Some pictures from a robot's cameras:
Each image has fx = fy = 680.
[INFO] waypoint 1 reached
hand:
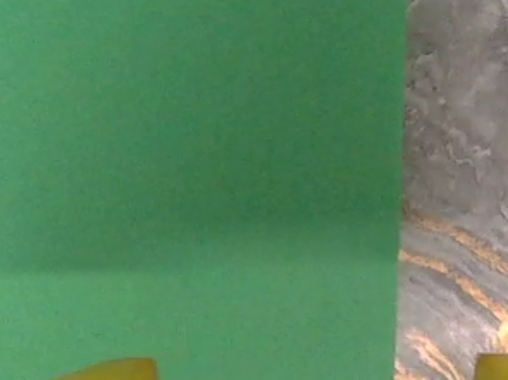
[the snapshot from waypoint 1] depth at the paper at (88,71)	10.7 cm
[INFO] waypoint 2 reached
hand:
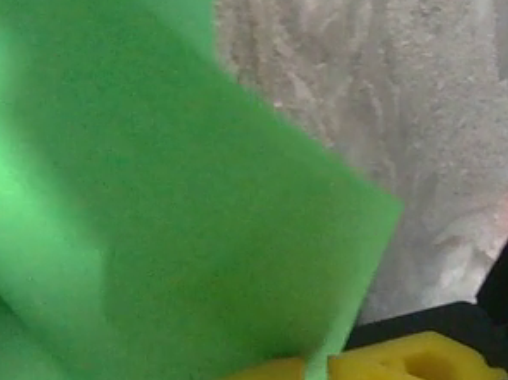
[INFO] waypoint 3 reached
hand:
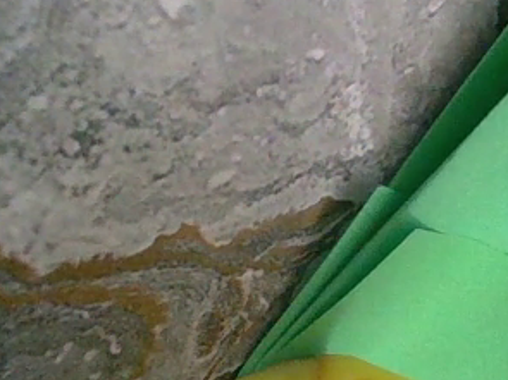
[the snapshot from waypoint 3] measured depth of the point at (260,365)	8.6 cm
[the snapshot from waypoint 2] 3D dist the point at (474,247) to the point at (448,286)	1.9 cm
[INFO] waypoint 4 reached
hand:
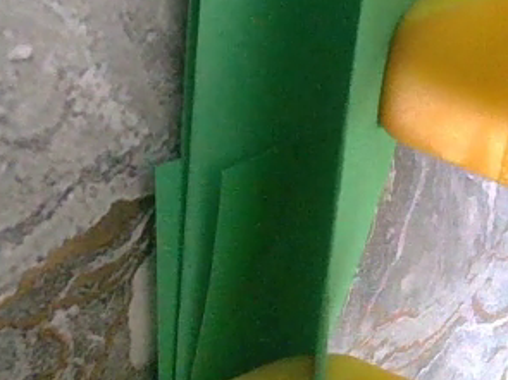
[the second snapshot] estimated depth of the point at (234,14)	11.2 cm
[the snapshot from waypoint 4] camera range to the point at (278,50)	7.9 cm
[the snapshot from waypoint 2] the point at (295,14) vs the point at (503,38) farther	the point at (503,38)
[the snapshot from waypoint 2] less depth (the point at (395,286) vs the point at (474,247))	the point at (395,286)
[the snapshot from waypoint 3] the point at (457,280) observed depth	10.0 cm
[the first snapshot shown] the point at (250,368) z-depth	12.5 cm
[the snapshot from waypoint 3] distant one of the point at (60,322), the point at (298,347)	the point at (298,347)
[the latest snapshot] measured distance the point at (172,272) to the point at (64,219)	1.6 cm
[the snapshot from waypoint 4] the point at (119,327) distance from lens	7.5 cm
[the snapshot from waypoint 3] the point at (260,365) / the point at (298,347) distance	0.5 cm
